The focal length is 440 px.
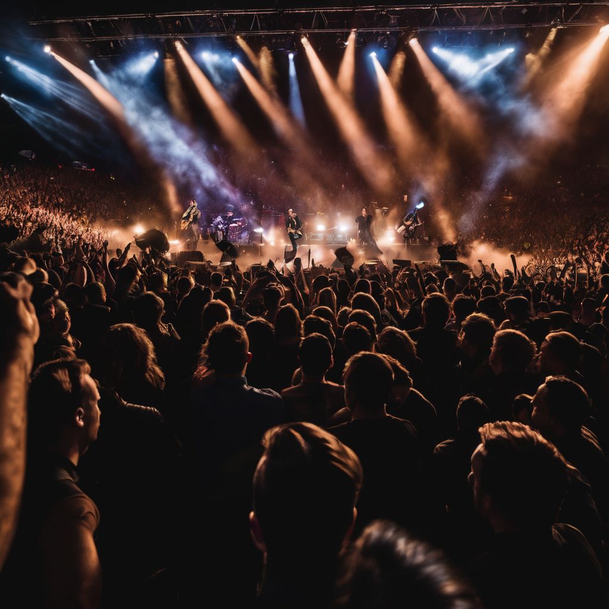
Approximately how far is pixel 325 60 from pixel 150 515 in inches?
819

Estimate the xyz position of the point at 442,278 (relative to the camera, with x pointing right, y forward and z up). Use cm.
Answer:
(337, 1085, 65)

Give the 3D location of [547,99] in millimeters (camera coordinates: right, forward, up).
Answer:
(9964, 18203, 8427)

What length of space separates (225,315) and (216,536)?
188cm

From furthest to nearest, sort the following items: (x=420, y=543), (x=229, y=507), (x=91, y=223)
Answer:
(x=91, y=223), (x=229, y=507), (x=420, y=543)

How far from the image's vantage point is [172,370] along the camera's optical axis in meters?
3.64

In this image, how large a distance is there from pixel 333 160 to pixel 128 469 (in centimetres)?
2845

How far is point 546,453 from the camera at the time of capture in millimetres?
1492

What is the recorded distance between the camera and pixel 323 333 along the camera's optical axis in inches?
133

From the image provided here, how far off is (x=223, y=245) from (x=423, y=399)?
1024 cm

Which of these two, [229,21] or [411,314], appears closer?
[411,314]

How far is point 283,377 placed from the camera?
340 centimetres

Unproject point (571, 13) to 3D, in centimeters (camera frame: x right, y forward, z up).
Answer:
(794, 1321, 867)

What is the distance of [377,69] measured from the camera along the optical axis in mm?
18578

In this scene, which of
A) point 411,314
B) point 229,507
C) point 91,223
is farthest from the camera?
point 91,223

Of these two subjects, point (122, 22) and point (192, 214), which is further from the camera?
point (192, 214)

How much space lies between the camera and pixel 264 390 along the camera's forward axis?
99.6 inches

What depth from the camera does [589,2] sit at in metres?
12.3

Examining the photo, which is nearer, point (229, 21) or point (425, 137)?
point (229, 21)

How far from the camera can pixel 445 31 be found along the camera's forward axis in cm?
1427

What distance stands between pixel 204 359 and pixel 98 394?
122 centimetres

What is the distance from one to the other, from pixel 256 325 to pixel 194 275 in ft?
21.1

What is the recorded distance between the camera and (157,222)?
25016mm
